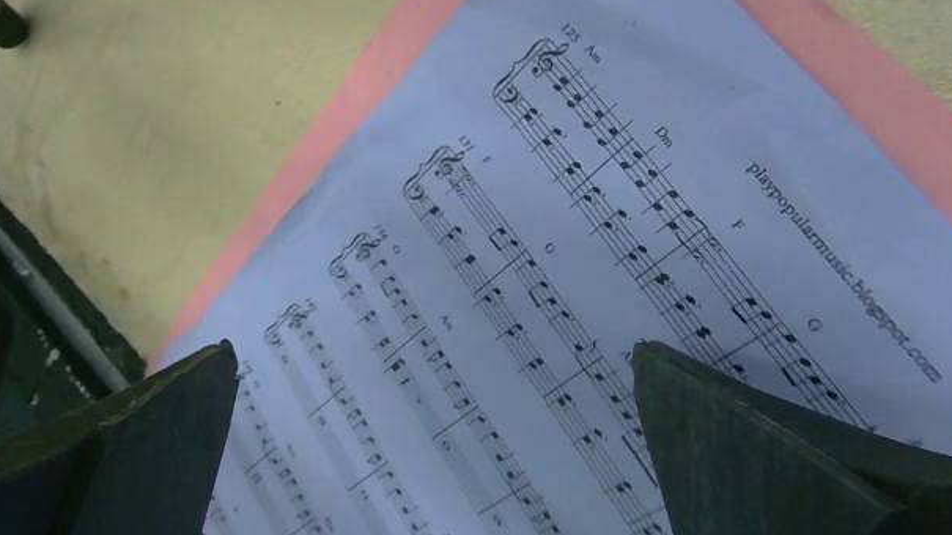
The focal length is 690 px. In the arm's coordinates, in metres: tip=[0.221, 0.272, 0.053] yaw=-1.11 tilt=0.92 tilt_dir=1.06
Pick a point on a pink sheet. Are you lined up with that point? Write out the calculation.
Pink sheet: pixel (773, 11)
Going straight down, the gripper lands at: (535, 324)
Offset right in the image ≈ 0.059 m
Offset up in the image ≈ 0.074 m
Image right, in the arm's axes = (cos(yaw), sin(yaw)) = (cos(-1.11), sin(-1.11)) = (0.445, -0.896)
Image up, in the arm's axes = (-sin(yaw), cos(yaw)) = (0.896, 0.445)
Move = offset right * image right + offset up * image up = 0.059 * (0.445, -0.896) + 0.074 * (0.896, 0.445) = (0.093, -0.020) m
New position = tip + move = (0.221, 0.272) + (0.093, -0.020) = (0.314, 0.252) m
Distance to move = sqrt(0.093^2 + (-0.020)^2) = 0.095 m
Lined up (within 0.02 m)? 0.095 >= 0.02, so no
